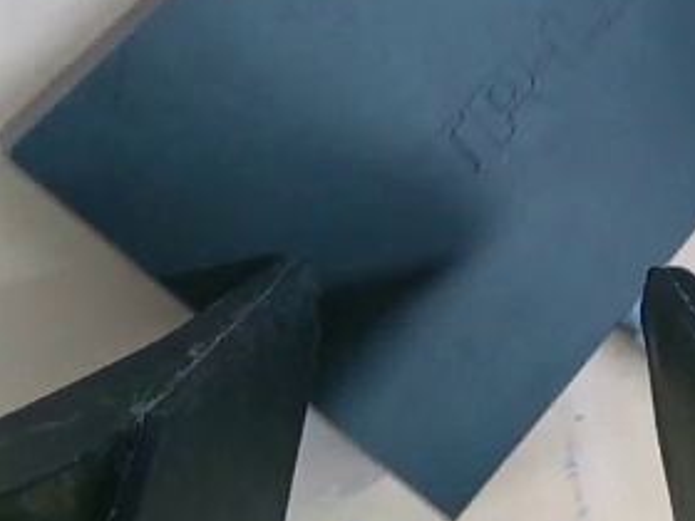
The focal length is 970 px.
Q1. Find the distance between point (326, 395) and the camera. Report lengths in inches. Roughly is fine.
A1. Around 6 inches

Q2. Point (515, 512) further away than point (50, 368)?
A2. Yes

Q3. Checking: how far is point (455, 197) from my camera right now (inches)? Roughly is fine.
A3. Around 6 inches

Q4. what depth is point (232, 224) at
Report lengths in inches. Roughly is fine.
A4. Around 6 inches

Q5. Give the depth of point (403, 35) relative to the camera. Report lengths in inches. Roughly is fine.
A5. Around 6 inches

Q6. Based on this photo, what's the distance between point (50, 368) and point (515, 512) (inches)? Roughly is fine.
A6. Around 4 inches

